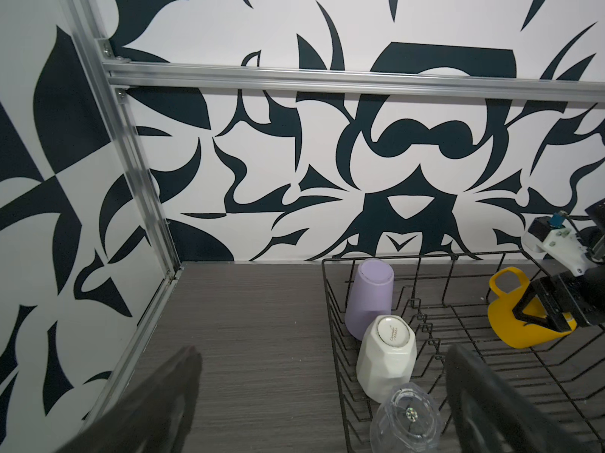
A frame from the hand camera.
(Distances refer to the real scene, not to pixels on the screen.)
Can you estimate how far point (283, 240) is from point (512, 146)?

About 56.7 cm.

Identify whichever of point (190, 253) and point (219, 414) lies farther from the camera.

Point (190, 253) lies farther out.

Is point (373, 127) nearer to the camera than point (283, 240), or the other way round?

That's point (373, 127).

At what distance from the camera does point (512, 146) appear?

It's about 53.2 cm away.

